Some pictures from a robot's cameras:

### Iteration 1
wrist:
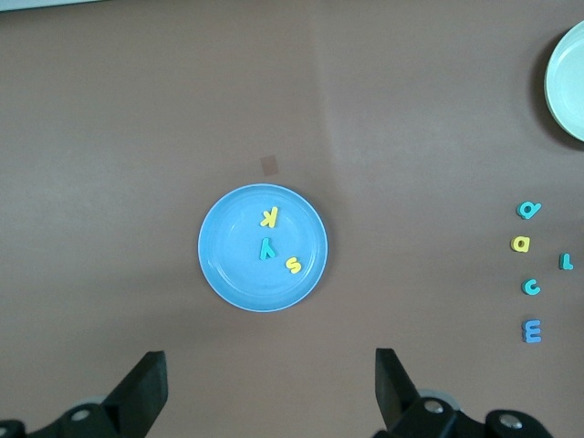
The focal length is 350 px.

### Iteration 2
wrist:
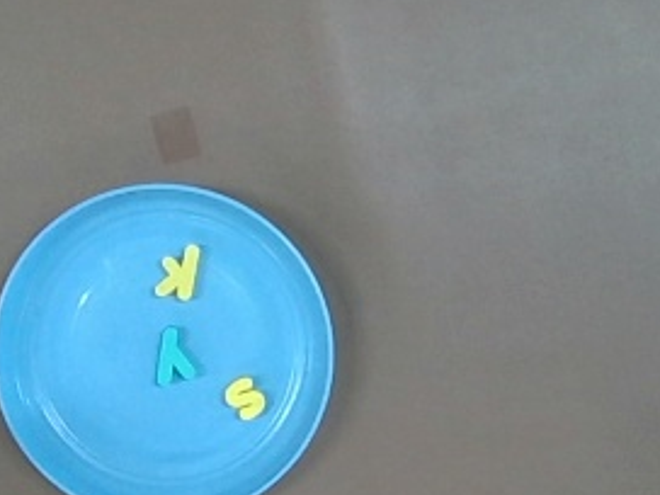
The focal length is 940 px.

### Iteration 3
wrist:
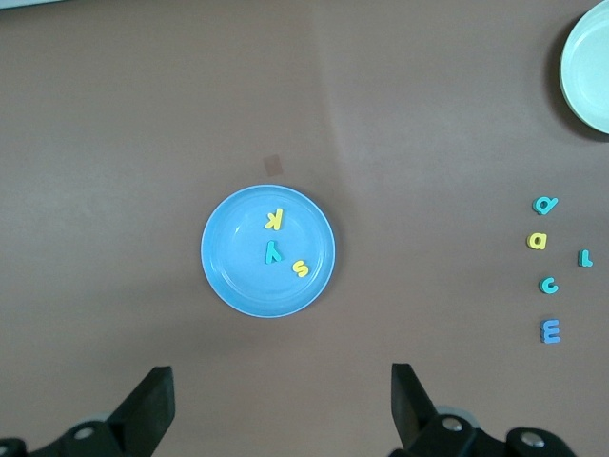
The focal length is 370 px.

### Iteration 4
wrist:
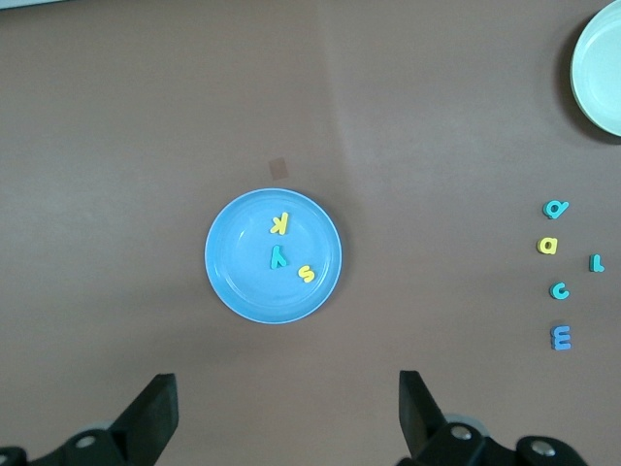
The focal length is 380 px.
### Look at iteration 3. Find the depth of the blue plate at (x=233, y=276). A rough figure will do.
Approx. 565 mm


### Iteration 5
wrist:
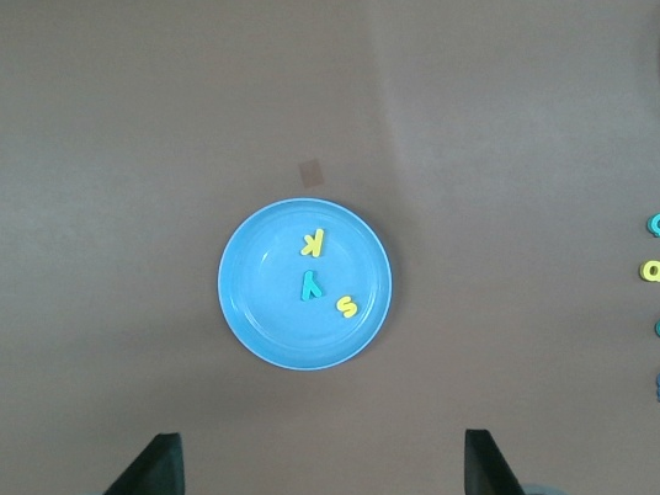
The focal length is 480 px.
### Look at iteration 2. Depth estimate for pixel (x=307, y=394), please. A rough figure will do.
Approx. 550 mm

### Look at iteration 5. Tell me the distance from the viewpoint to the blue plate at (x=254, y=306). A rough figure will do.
Approx. 567 mm

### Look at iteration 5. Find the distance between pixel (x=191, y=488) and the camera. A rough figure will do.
Approx. 593 mm

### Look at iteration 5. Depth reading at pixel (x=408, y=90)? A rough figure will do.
Approx. 551 mm

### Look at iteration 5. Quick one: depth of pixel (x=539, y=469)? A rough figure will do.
Approx. 564 mm

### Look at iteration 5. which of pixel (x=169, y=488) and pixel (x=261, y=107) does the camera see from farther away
Pixel (x=261, y=107)

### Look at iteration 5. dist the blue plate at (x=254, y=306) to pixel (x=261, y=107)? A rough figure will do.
Approx. 231 mm

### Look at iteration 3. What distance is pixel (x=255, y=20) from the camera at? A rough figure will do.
Approx. 541 mm

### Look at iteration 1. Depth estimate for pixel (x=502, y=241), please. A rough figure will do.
Approx. 564 mm

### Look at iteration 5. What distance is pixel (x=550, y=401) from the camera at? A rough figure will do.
Approx. 558 mm

